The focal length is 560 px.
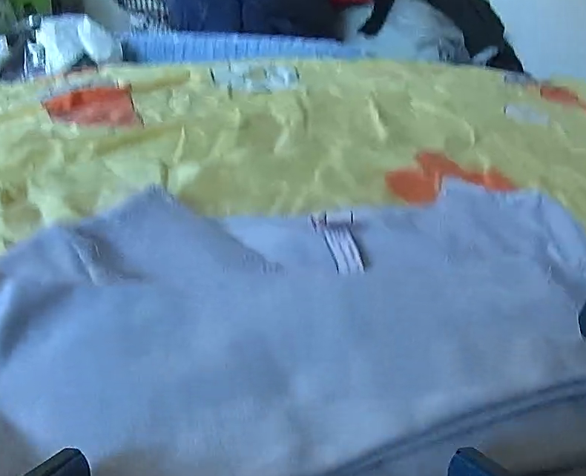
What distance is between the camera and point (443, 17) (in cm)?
164.5

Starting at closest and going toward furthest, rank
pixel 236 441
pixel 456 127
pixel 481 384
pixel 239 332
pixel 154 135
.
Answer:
pixel 236 441, pixel 481 384, pixel 239 332, pixel 154 135, pixel 456 127

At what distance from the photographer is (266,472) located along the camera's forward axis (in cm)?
14.8

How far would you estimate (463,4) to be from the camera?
6.018 ft

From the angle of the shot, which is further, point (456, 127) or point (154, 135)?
point (456, 127)

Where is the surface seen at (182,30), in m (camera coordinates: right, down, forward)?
(-0.283, -0.560, 1.386)

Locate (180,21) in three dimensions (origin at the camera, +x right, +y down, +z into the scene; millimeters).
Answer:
(-291, -590, 1393)

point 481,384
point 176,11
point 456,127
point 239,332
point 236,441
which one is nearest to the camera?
point 236,441

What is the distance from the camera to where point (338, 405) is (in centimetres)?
17.6

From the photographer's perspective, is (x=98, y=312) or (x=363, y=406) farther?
(x=98, y=312)

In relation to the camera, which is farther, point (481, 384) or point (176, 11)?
point (176, 11)

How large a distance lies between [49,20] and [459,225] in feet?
2.124

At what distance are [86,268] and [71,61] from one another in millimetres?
537

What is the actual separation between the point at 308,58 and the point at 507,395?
0.577 metres

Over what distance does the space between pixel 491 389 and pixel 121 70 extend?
0.551 m

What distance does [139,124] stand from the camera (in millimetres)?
428

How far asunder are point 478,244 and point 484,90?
1.308 feet

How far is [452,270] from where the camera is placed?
0.257 m

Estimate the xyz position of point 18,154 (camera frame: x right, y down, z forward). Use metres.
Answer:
(-0.186, -0.062, 0.345)

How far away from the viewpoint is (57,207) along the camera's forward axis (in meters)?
0.294

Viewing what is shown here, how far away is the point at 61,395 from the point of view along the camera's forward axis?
6.55 inches

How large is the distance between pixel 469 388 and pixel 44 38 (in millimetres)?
710

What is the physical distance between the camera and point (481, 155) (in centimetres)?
41.4
